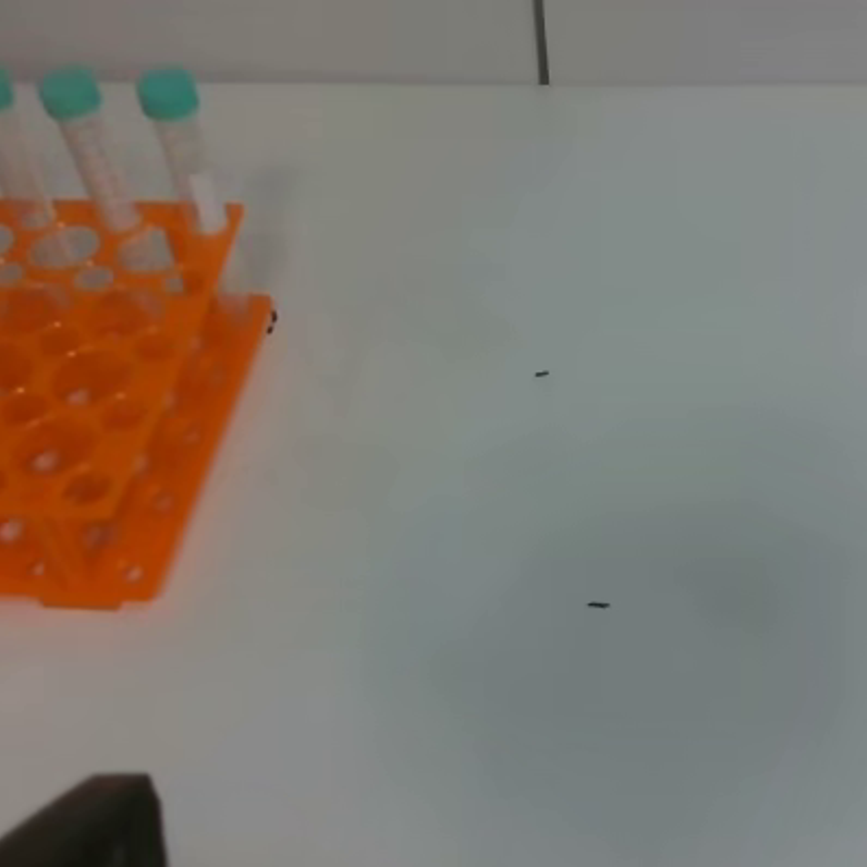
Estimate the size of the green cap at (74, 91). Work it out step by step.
Physical size ≈ 1.9 cm
Edge pixels: (43, 99), (96, 86)
Size in the image = √((96 - 43)² + (99 - 86)²) = 55 px
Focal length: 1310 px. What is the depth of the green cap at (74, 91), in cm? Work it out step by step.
Depth = focal length × physical size / size in the image = 1310 × 1.9 / 55 = 45.3 cm
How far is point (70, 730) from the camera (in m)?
0.443
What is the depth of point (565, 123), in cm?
67.3
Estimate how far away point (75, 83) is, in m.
0.490
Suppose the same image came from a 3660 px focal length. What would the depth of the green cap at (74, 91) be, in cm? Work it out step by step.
Depth = focal length × physical size / size in the image = 3660 × 1.9 / 55 = 126.4 cm
